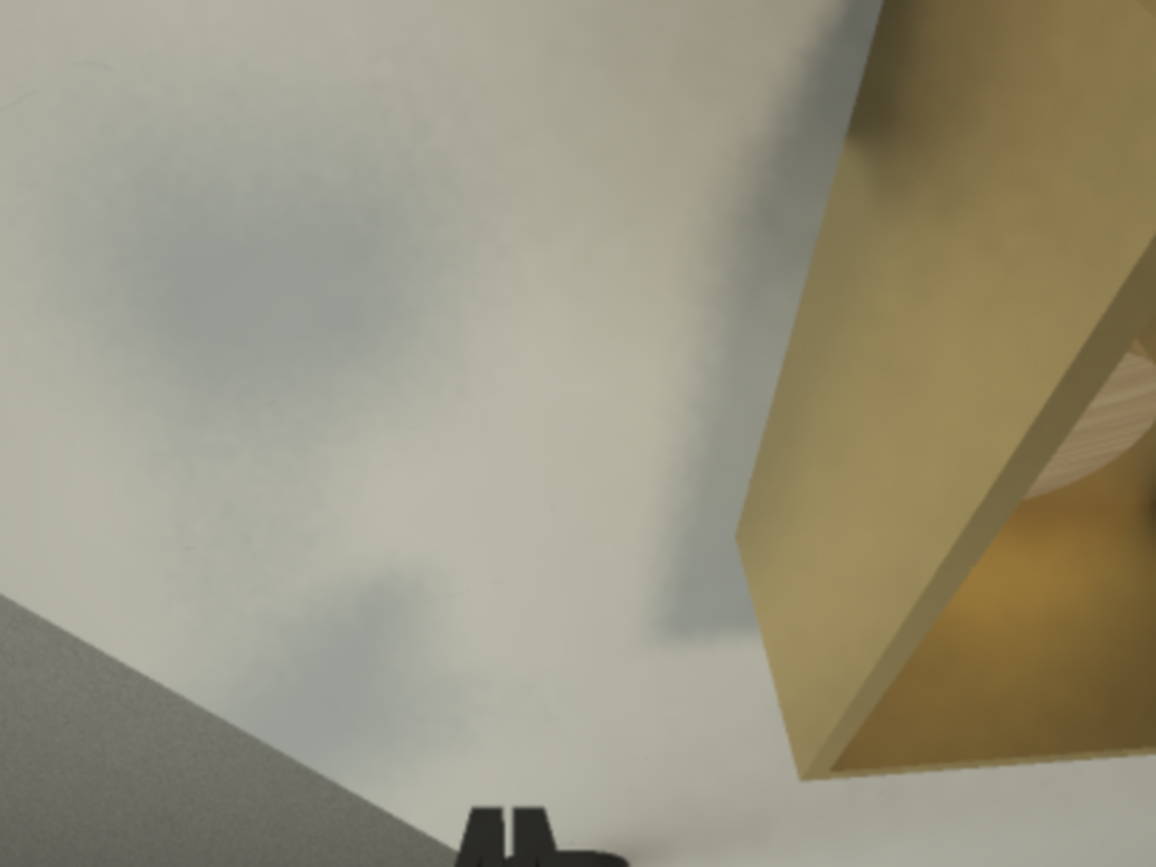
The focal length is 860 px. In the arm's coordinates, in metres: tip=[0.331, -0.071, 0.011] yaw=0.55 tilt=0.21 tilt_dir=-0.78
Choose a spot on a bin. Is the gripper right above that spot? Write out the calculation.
Bin: pixel (1008, 321)
Going straight down, the gripper lands at: (482, 362)
Gap right in the picture ≈ 0.057 m
Gap up in the picture ≈ 0.054 m
Picture right, in the arm's axes = (cos(yaw), sin(yaw)) = (cos(0.55), sin(0.55)) = (0.853, 0.523)
Picture up, in the arm's axes = (-sin(yaw), cos(yaw)) = (-0.523, 0.853)
Move = gap right × picture right + gap up × picture up = 0.057 × (0.853, 0.523) + 0.054 × (-0.523, 0.853) = (0.020, 0.076) m
Goal = tip + move = (0.331, -0.071) + (0.020, 0.076) = (0.351, 0.005) m
Length of the move = √(0.020² + 0.076²) = 0.079 m
Lined up (within 0.02 m)? 0.079 ≥ 0.02, so no
